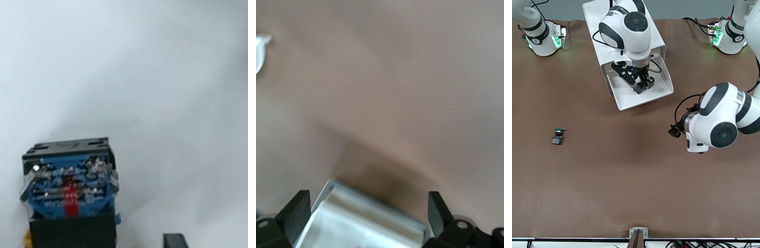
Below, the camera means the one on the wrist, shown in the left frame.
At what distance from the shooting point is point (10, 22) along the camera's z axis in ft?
0.740

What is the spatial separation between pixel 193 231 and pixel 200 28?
11.5cm

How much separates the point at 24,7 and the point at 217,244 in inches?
6.78

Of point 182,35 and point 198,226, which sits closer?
point 182,35

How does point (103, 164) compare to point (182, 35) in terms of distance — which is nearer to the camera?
point (103, 164)

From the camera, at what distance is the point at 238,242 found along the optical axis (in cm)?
24.9

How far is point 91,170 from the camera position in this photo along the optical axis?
197 millimetres

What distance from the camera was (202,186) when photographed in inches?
9.63

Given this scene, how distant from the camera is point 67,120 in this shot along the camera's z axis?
0.774 feet

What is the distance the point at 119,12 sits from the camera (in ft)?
0.740

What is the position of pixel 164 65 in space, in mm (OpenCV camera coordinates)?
(22, -32, 231)

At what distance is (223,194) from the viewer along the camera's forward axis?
0.805 ft

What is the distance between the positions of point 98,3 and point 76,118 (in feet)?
0.210

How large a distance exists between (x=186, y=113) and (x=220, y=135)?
0.074 feet

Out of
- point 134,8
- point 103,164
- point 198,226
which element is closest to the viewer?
point 103,164

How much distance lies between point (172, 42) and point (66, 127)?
7.5 cm

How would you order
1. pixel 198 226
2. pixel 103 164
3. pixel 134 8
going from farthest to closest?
pixel 198 226 → pixel 134 8 → pixel 103 164

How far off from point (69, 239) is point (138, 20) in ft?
0.389

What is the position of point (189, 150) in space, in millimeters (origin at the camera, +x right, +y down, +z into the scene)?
(36, 15, 241)

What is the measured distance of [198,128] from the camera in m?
0.238

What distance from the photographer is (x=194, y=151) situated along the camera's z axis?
241 mm

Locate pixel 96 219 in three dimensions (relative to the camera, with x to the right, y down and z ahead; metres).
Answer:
(-0.013, 0.042, 0.189)

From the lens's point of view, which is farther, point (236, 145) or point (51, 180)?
point (236, 145)
